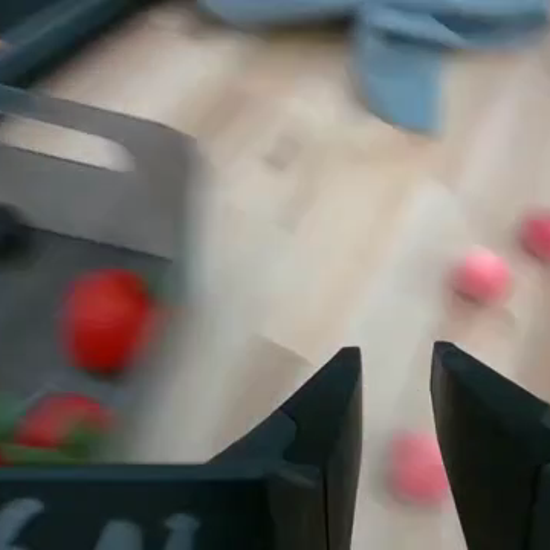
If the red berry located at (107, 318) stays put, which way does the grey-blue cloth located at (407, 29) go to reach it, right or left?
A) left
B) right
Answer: A
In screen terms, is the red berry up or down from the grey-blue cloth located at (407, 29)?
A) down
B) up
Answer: A
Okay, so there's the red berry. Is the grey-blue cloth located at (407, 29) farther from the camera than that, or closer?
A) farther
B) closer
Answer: A
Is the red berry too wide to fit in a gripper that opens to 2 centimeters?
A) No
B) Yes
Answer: B
